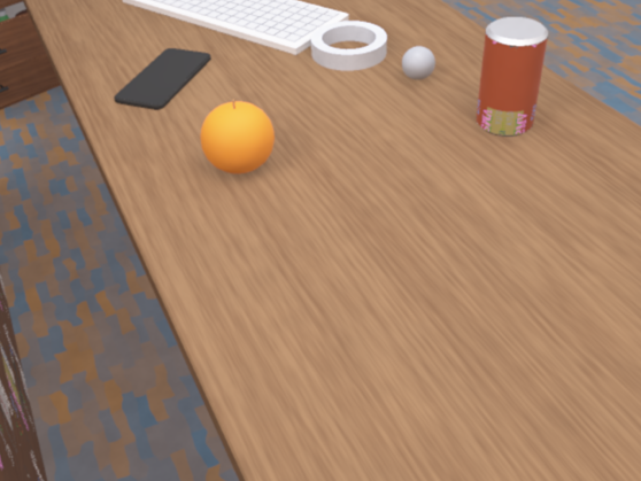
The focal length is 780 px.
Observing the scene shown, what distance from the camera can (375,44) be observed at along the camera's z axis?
1048 millimetres

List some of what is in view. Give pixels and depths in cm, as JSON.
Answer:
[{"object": "ball", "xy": [418, 63], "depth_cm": 98.7}, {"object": "keyboard", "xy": [234, 10], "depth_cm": 116.5}, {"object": "can", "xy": [510, 76], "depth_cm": 85.4}, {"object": "phone", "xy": [162, 78], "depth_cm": 102.6}]

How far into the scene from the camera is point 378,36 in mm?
1066

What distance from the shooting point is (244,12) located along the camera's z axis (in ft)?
3.808

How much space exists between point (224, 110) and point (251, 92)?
18.6 cm

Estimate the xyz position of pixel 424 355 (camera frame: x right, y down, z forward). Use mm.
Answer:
(87, 96, 660)

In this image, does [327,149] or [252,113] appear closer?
[252,113]

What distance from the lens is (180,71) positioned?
1.040 m

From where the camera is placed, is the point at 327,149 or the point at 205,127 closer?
the point at 205,127

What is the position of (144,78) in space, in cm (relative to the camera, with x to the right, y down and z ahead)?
(-23.7, -21.8, 102.8)

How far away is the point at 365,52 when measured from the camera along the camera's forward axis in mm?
1031

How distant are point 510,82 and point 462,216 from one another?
173mm

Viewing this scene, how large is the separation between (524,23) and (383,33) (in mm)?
257

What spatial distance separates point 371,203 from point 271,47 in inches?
15.36

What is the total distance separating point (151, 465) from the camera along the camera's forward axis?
1.344m

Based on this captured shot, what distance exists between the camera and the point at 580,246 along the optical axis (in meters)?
0.759

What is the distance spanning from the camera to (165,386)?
4.837 ft
